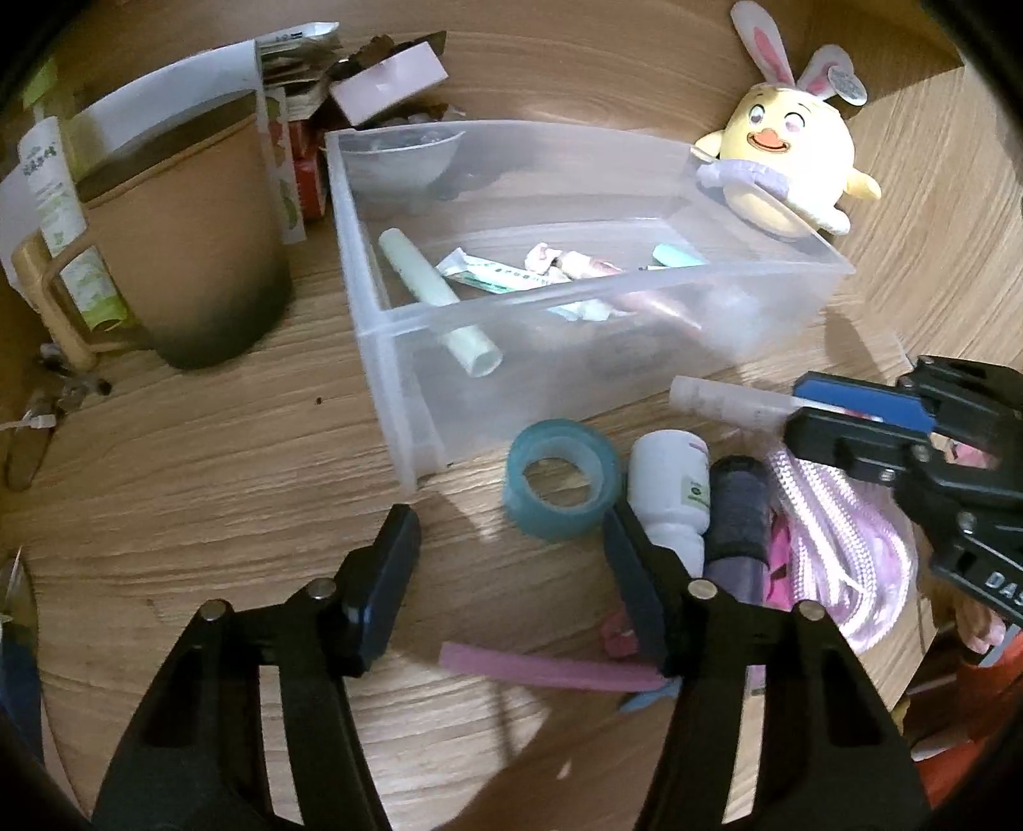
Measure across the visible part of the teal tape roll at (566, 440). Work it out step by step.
True size ≈ 4.1 cm
Opposite edges: (543, 538), (579, 423)
Size in pixels = √((579 - 543)² + (538 - 423)²) = 121 px
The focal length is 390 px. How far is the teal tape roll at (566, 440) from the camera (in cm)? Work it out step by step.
Distance = focal length · true size / size in pixels = 390 · 4.1 / 121 = 13.2 cm
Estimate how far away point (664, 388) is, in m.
0.17
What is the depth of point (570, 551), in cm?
12.8
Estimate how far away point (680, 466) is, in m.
0.12
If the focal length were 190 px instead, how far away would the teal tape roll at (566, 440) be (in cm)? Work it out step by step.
Distance = focal length · true size / size in pixels = 190 · 4.1 / 121 = 6.4 cm
